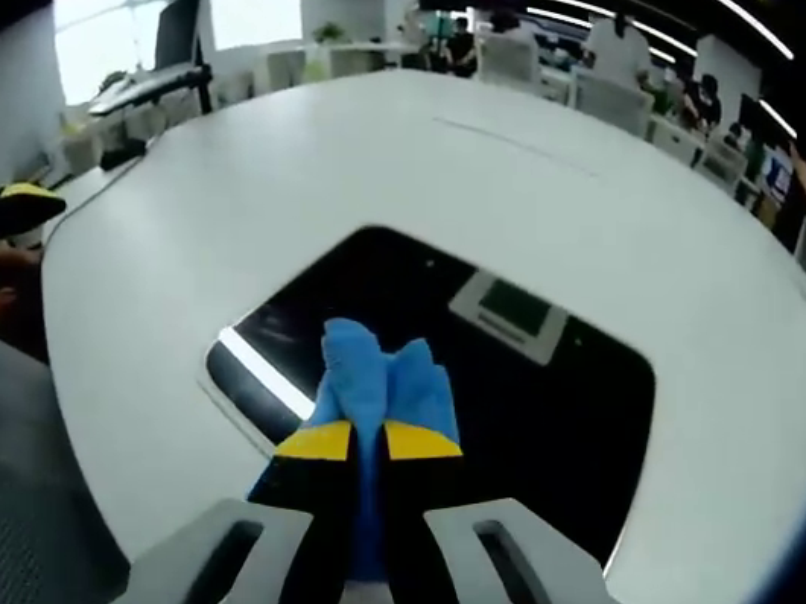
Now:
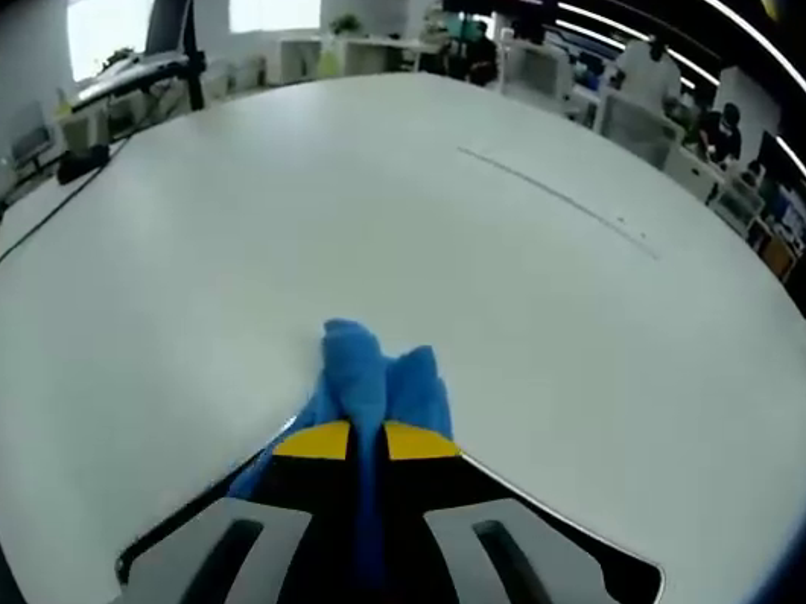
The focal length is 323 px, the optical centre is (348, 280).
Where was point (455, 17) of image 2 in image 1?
[433, 15]
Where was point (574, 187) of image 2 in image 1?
[531, 139]
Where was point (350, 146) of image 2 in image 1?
[350, 124]
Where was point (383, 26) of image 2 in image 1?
[364, 31]
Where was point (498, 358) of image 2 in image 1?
[466, 219]
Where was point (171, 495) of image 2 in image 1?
[253, 303]
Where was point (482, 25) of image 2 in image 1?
[462, 21]
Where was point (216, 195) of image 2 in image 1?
[255, 158]
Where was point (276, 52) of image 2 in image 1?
[262, 65]
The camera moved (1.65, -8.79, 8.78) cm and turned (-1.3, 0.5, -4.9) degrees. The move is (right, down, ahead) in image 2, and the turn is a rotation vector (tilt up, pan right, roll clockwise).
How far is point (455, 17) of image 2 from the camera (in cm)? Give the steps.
Same point in image 1: (433, 15)
Lens distortion: too large to triangulate
Estimated depth ~ 259.1 cm
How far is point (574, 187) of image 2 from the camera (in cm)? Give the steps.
Same point in image 1: (531, 139)
Lens distortion: too large to triangulate
Estimated depth ~ 32.4 cm
